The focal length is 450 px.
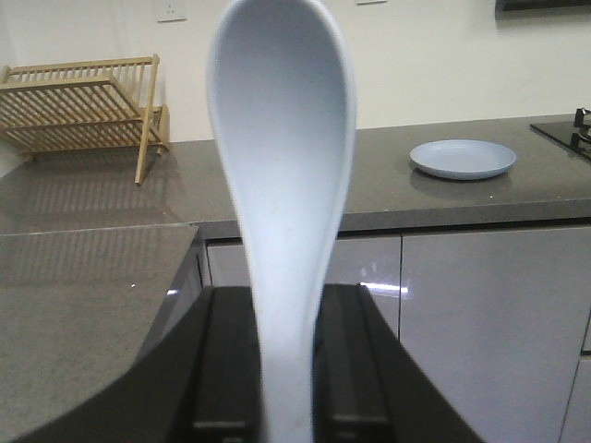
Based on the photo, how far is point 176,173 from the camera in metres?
1.180

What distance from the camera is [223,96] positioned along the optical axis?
0.121 meters

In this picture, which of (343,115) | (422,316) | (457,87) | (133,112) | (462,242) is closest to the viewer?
(343,115)

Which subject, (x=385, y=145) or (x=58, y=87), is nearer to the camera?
(x=58, y=87)

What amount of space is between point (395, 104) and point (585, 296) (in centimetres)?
72.2

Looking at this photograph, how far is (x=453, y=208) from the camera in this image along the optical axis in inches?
34.80

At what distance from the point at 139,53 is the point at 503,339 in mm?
1226

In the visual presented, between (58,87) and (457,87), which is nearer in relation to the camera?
(58,87)

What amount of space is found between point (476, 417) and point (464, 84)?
915 mm

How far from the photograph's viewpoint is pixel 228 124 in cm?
12.3

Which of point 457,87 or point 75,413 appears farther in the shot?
point 457,87

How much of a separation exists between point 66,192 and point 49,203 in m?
0.062

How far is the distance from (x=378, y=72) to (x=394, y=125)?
0.563 ft

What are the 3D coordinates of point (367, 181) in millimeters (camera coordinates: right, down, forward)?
(190, -48, 1033)

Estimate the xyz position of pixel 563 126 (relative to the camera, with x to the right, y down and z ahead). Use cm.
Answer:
(78.1, -21.1, 127.9)

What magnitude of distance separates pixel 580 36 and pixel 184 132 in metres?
1.202

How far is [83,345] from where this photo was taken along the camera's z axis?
622 mm

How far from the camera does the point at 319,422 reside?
81mm

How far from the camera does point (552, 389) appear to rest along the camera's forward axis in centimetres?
107.4

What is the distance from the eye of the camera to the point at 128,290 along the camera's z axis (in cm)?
72.2

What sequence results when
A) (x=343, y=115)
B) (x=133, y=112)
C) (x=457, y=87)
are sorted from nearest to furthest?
(x=343, y=115) < (x=133, y=112) < (x=457, y=87)

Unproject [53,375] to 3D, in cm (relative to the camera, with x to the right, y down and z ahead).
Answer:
(-28.7, 21.6, 57.5)

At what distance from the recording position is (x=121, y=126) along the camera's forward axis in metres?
1.215
